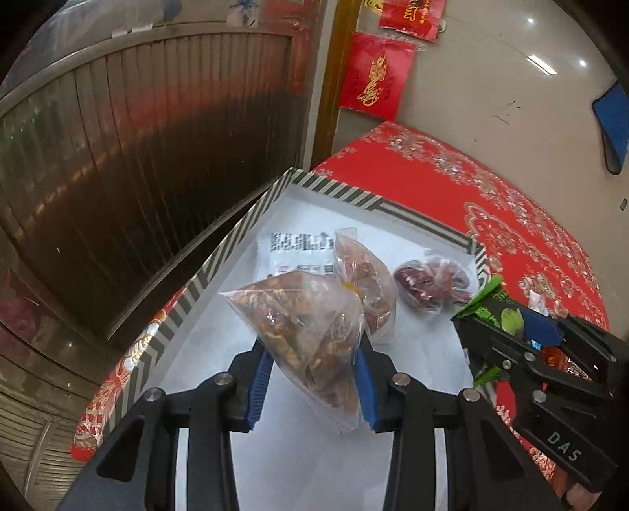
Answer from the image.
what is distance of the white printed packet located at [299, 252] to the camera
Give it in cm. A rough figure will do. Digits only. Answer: 18
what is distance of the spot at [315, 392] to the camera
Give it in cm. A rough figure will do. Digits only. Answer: 10
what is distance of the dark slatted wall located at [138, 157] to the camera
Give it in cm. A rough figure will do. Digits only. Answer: 25
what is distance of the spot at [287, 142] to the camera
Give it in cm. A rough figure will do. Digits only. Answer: 59
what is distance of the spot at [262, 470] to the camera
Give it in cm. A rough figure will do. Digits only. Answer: 11
